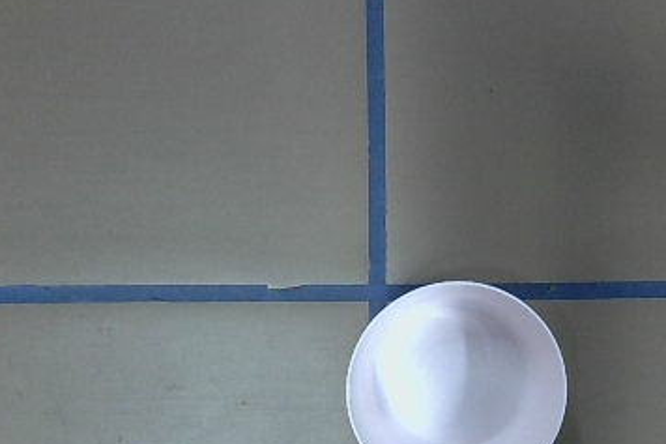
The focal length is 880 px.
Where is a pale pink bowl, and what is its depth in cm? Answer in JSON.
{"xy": [457, 388], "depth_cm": 51.4}
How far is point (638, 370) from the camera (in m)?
0.518
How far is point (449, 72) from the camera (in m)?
0.488
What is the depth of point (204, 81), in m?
0.485
